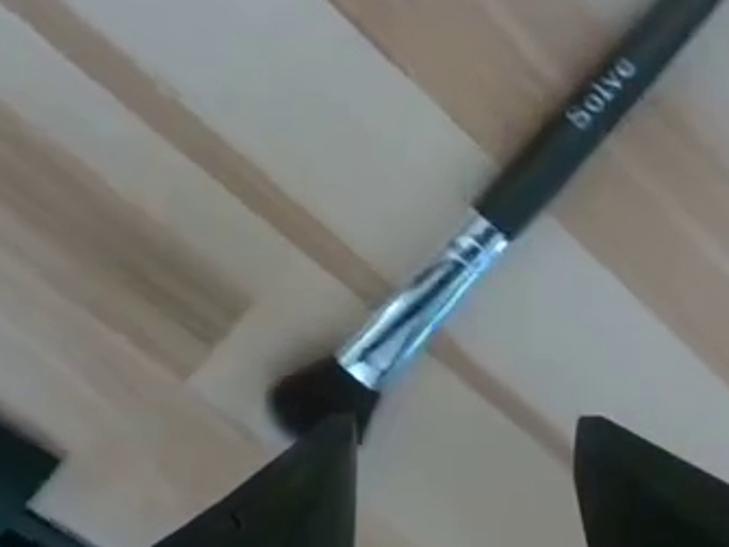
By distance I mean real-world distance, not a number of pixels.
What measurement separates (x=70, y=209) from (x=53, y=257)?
0.47 inches

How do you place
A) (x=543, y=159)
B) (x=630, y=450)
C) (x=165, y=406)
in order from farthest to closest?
1. (x=165, y=406)
2. (x=543, y=159)
3. (x=630, y=450)

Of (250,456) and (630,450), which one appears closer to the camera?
(630,450)

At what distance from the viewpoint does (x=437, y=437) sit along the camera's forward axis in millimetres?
174

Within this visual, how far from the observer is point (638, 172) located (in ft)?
0.513

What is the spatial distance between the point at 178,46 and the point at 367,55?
38 millimetres

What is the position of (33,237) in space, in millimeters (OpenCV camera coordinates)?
(-72, -8, 158)

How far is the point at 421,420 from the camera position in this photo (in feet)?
0.567

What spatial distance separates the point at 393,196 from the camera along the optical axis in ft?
0.515

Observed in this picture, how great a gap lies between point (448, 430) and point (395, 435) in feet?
0.043

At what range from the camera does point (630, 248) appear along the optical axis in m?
0.161

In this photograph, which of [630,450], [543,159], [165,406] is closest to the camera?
[630,450]

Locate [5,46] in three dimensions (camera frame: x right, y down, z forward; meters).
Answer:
(-0.072, -0.045, 0.147)

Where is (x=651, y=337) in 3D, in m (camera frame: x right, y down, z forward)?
(0.070, 0.016, 0.168)

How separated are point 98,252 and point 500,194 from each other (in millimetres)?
89

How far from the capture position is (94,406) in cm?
17.0

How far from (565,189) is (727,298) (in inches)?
1.96

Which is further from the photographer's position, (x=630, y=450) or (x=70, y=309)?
(x=70, y=309)

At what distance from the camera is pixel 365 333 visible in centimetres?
16.4

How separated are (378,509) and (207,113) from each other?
0.344 ft

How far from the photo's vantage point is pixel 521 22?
0.147 m

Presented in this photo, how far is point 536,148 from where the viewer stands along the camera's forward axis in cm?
15.1
